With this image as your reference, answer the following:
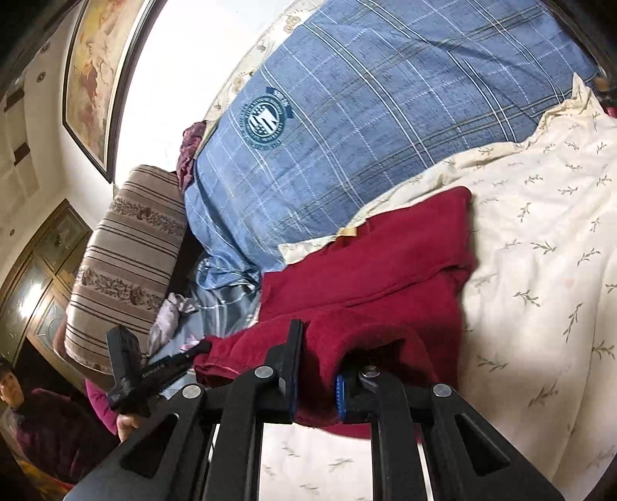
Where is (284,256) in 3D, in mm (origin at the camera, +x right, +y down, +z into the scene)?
(-67, -20, 565)

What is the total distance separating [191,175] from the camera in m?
0.677

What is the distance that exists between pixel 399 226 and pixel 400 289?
9.7 centimetres

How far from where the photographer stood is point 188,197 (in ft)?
2.376

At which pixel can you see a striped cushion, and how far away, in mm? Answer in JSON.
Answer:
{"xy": [127, 262], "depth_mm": 584}

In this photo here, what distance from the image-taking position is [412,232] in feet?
0.828

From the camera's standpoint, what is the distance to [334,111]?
36.9 centimetres

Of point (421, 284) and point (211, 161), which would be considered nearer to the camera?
point (421, 284)

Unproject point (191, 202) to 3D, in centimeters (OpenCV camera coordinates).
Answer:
(-41.6, -21.1, 72.1)

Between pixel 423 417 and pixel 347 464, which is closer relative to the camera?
pixel 423 417

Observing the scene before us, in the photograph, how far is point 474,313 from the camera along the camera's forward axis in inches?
6.14

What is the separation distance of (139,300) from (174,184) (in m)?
0.458

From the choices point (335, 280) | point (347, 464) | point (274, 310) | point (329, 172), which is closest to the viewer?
point (347, 464)

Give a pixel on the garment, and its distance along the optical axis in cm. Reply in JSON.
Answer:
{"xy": [386, 270], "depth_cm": 25.2}

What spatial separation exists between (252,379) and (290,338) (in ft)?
0.094

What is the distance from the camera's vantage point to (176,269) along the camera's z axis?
719 mm

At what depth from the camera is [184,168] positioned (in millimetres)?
692

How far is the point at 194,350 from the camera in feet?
0.937

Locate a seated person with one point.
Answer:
(23, 416)

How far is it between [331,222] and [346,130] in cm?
19.1
